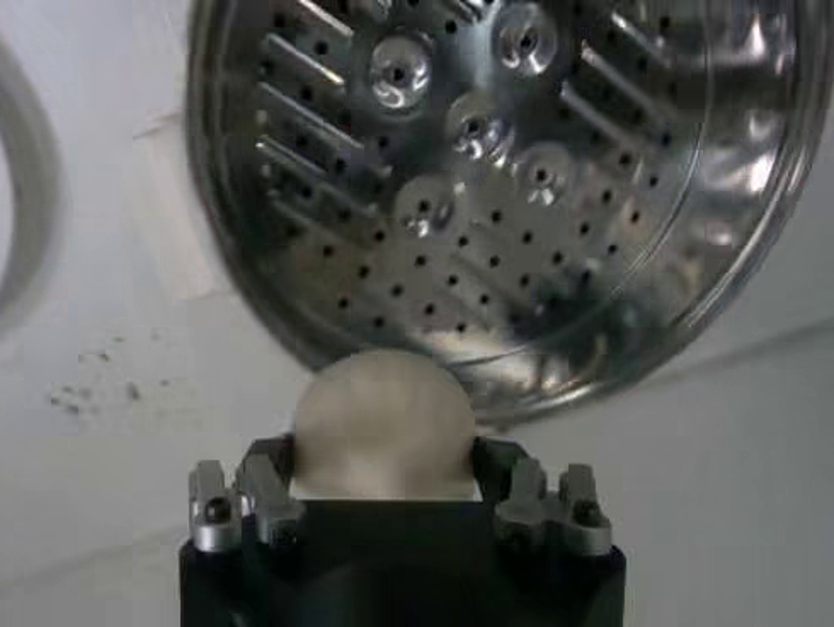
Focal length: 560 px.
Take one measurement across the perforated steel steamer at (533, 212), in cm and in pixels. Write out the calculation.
True span ≈ 28.5 cm
Edges: (206, 212), (790, 212)
Apparent span = 790 - 206 = 584 px
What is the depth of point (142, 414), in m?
0.513
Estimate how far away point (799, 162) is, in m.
0.269
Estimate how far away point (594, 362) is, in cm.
30.7
